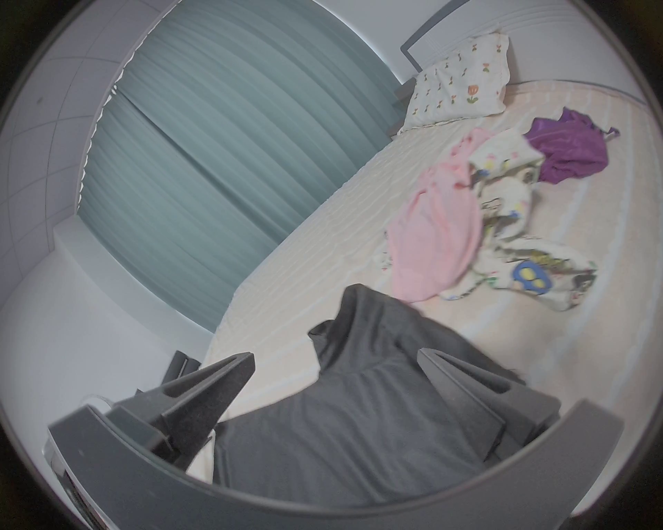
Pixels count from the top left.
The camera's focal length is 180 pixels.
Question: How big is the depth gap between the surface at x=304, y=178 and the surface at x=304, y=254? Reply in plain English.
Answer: 610 mm, approximately.

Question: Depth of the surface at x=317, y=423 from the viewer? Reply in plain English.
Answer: Looks like 193 mm.

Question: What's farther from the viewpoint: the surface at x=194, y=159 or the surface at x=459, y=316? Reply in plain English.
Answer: The surface at x=194, y=159 is farther.

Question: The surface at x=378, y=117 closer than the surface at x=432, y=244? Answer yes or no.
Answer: No.

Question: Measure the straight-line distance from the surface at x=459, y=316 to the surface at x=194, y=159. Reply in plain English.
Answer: That's roughly 1792 mm.

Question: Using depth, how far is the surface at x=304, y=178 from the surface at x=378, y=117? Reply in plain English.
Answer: It comes to 767 mm.

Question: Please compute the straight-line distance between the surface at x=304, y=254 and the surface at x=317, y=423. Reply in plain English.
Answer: Roughly 563 mm.

